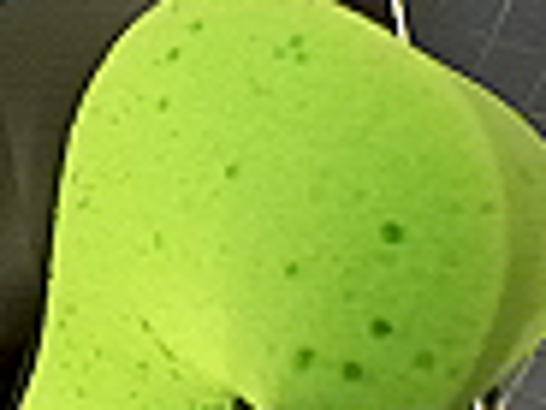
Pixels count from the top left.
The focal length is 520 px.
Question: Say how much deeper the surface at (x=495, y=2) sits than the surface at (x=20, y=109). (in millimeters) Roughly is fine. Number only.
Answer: 192

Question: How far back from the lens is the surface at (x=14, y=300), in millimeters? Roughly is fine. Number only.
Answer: 338

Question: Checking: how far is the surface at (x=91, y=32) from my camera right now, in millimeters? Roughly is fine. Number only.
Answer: 280

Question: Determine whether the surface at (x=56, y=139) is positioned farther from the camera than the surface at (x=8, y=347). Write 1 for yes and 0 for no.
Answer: 0

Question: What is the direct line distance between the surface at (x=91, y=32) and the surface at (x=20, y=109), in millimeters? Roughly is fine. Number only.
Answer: 67

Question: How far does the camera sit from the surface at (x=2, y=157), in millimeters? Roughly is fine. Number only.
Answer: 338

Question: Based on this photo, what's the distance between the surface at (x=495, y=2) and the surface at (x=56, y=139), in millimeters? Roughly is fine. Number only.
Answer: 404

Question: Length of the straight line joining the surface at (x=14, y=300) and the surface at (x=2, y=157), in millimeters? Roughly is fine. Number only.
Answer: 100

